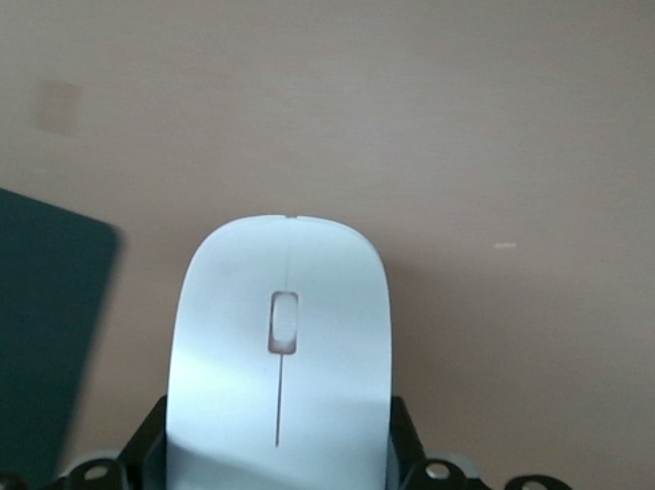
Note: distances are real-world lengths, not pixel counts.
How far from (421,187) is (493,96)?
0.202 ft

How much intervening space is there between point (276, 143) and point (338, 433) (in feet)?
0.624

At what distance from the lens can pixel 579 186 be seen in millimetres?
279

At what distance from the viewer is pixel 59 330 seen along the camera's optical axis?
0.306 metres

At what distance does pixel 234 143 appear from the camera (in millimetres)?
289

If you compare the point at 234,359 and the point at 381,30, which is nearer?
the point at 234,359

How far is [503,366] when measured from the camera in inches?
11.56

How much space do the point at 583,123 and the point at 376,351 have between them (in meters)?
0.209

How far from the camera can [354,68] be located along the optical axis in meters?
0.279

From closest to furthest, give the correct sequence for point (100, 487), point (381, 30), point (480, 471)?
point (100, 487) < point (381, 30) < point (480, 471)

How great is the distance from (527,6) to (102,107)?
0.241 metres

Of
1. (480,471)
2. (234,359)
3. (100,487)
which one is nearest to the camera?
(100,487)

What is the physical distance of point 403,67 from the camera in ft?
0.911

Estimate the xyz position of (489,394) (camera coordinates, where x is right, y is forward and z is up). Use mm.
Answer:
(91, 296, -84)

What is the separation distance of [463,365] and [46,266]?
0.249 m

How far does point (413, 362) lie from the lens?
297 millimetres

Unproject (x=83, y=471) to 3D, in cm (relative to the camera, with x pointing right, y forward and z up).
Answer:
(-5.4, 11.3, -5.0)

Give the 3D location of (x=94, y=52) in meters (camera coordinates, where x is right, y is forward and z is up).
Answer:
(-0.134, 0.288, 0.110)

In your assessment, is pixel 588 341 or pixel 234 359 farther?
pixel 588 341

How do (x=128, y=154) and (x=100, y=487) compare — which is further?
(x=128, y=154)

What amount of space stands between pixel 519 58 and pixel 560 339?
0.155 meters

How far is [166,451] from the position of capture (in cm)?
13.9

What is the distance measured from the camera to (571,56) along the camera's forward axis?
271 millimetres
